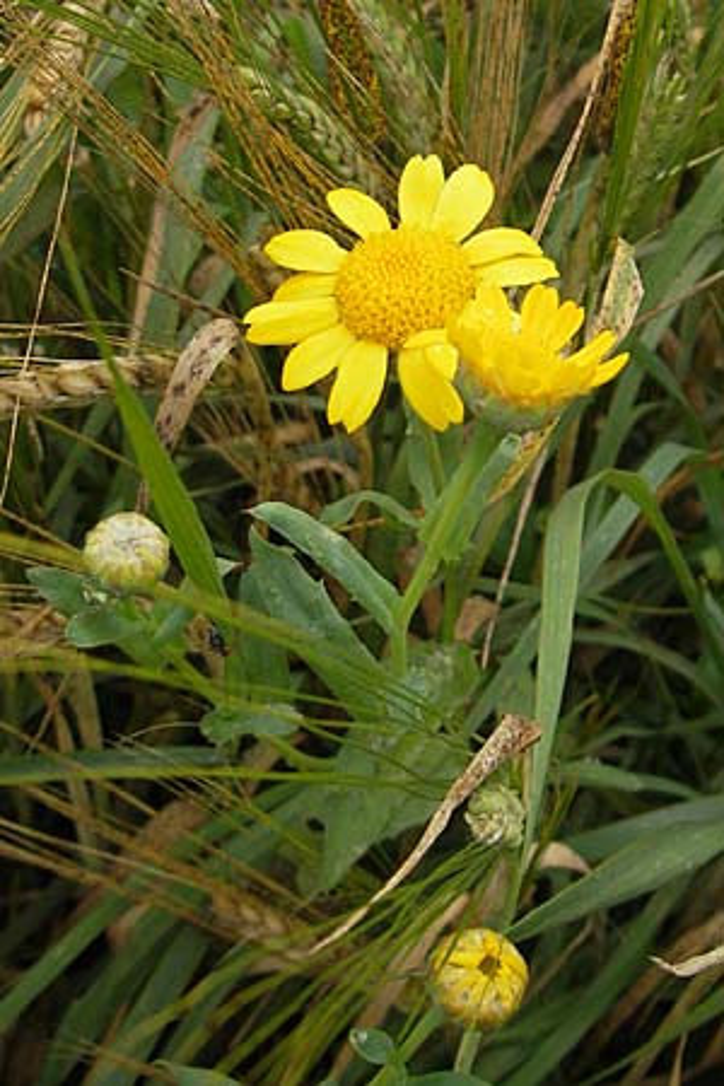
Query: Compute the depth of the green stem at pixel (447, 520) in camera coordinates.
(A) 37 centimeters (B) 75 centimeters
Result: (A) 37 centimeters
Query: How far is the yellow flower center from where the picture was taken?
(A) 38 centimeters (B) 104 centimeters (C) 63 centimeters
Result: (A) 38 centimeters
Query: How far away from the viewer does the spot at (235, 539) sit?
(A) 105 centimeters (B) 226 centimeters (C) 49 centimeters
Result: (C) 49 centimeters
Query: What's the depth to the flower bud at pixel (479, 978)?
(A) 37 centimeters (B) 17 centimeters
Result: (A) 37 centimeters
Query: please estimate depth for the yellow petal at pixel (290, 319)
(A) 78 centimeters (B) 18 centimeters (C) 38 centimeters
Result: (C) 38 centimeters
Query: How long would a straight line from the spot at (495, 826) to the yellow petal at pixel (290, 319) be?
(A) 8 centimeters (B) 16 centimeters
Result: (A) 8 centimeters
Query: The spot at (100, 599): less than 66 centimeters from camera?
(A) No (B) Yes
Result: (B) Yes
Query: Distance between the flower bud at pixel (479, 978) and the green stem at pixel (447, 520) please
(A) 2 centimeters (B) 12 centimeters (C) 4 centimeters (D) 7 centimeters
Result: (D) 7 centimeters
